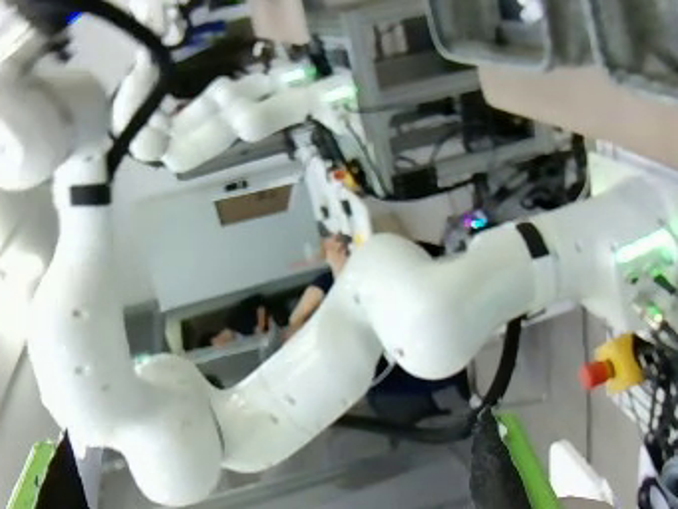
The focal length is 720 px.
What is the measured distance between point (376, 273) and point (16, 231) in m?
4.009

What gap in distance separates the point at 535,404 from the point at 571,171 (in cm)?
134.8

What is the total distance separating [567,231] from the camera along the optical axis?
85.6cm

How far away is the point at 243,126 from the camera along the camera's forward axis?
2228mm

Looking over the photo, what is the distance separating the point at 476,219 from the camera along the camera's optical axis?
8.992 feet

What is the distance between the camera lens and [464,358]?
0.802 meters

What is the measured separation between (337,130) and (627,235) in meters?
1.624

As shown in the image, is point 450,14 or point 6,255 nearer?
point 450,14

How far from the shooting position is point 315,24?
7.748 feet

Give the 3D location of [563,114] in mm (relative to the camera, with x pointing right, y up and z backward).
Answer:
(255, 156, -785)

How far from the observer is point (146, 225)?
5.390m

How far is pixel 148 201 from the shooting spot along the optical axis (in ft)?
17.458

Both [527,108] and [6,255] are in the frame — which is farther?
[6,255]

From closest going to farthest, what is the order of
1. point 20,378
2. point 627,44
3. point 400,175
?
point 627,44 < point 400,175 < point 20,378

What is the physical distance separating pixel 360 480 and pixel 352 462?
0.535 ft

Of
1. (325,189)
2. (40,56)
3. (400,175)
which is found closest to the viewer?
(40,56)

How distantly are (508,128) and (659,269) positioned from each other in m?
1.841

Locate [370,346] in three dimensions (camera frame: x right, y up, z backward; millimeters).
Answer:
(38, -107, -843)

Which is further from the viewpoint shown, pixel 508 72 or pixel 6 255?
pixel 6 255

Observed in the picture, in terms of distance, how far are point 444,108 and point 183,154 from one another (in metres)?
0.986

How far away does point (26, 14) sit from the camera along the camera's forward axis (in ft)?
1.828

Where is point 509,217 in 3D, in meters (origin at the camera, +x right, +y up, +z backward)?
(0.661, 0.140, -2.754)

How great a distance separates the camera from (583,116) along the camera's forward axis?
0.743 meters
